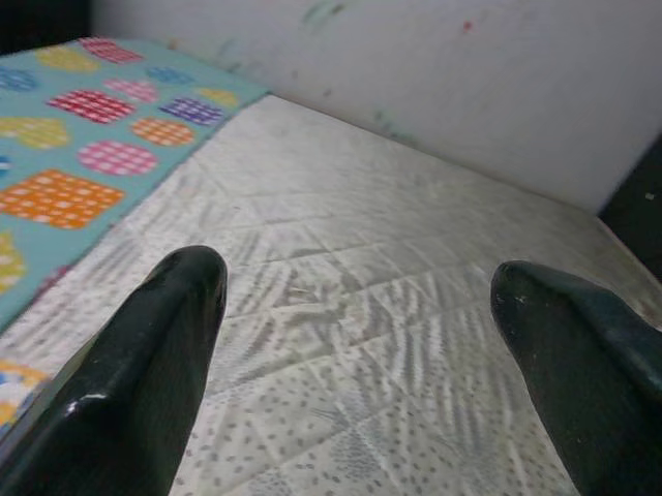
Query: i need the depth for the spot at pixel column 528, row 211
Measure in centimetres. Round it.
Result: 125 centimeters
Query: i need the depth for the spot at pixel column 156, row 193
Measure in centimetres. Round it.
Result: 69 centimeters
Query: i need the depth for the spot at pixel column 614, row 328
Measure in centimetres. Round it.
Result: 7 centimeters
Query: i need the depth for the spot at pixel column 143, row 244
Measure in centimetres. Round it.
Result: 58 centimeters
